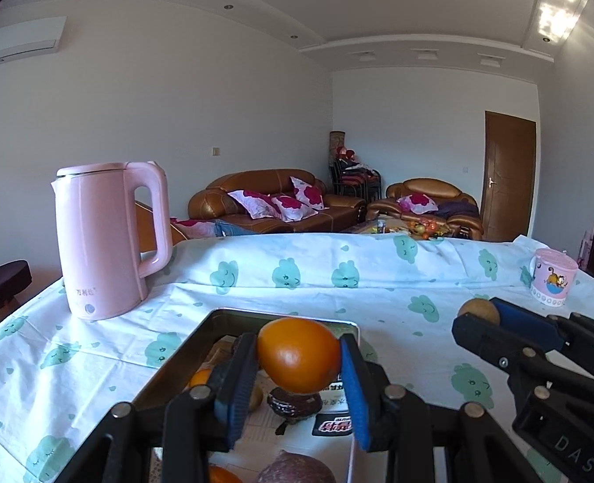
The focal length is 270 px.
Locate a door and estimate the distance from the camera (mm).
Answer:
(509,176), 3068 mm

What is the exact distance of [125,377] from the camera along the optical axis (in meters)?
0.205

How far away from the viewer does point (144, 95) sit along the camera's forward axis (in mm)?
1843

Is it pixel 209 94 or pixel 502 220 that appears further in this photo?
pixel 502 220

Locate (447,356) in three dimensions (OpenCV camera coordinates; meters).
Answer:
(0.167, 0.122, 0.243)

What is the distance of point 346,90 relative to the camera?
419.5cm

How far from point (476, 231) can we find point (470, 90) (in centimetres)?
236.6

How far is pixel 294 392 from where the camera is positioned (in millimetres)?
102

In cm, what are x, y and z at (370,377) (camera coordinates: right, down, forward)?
(2.6, 4.7, 8.2)

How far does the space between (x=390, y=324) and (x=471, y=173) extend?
4.168m

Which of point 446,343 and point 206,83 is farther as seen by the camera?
point 206,83

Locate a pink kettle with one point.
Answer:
[105, 240]

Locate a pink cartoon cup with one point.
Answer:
(553, 274)

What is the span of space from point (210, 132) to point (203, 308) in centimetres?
262.5

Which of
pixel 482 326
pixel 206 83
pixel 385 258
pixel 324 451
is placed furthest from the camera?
pixel 206 83

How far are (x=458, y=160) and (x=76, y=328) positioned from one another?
4.459m

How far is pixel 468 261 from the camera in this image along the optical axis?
42.0cm

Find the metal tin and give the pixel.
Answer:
(288, 316)

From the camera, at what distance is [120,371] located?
21.1 centimetres

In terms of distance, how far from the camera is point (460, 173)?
348.3 centimetres

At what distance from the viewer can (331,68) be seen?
4099 mm
